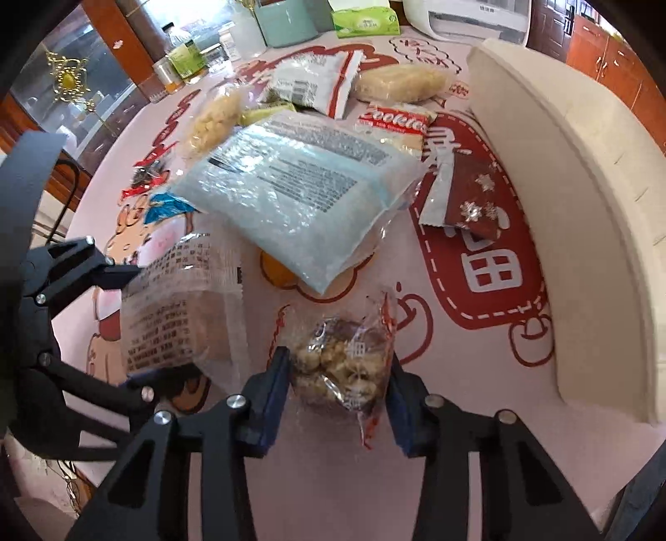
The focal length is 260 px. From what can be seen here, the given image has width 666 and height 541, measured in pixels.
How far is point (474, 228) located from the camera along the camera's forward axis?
5.50 inches

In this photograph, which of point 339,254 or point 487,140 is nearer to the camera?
point 339,254

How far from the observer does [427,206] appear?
150 mm

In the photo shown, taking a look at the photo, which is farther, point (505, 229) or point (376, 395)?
point (505, 229)

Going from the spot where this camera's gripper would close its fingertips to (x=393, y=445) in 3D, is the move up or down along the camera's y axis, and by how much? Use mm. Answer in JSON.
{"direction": "down", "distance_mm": 52}

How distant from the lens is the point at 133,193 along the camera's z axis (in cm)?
24.8

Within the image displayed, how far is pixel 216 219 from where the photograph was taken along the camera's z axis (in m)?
0.132

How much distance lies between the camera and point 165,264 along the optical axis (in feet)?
0.388

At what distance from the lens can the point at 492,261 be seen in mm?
141

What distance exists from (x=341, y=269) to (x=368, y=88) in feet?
0.670

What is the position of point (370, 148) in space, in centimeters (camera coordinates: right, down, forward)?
(2.4, -9.0, 14.9)

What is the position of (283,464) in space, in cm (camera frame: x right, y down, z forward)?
(-3.0, 10.7, 12.4)

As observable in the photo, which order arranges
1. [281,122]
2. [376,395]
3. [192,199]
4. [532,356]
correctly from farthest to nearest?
[281,122] > [192,199] > [532,356] > [376,395]

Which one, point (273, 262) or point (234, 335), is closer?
point (234, 335)

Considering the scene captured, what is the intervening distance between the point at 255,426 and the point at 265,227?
90 mm

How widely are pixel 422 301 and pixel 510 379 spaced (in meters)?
0.074

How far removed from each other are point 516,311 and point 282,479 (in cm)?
17.8

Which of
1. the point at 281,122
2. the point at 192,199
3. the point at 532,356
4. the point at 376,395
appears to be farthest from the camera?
the point at 281,122

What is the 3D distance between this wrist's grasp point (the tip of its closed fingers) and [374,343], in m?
0.038

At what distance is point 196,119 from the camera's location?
185 mm

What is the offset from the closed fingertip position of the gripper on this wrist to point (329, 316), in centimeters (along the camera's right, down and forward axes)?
(-0.3, -1.9, 2.0)

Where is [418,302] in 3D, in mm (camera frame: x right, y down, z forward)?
(50, 9, 142)

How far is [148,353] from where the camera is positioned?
115mm

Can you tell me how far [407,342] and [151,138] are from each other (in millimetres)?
504

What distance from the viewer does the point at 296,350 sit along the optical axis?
10.6 centimetres

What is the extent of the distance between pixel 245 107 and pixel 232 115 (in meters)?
0.018

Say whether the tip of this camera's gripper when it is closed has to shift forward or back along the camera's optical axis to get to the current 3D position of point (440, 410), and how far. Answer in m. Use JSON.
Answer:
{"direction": "back", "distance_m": 0.059}
